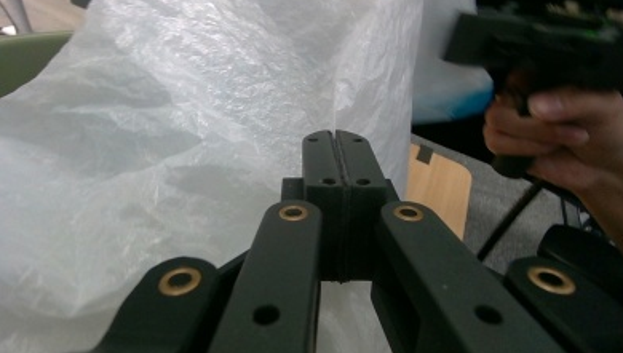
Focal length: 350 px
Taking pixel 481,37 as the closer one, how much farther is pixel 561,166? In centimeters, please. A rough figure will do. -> 8 centimetres
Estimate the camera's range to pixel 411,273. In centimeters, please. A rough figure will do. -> 6 centimetres
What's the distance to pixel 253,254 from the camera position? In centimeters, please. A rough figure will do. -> 6 centimetres
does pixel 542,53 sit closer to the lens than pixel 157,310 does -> No
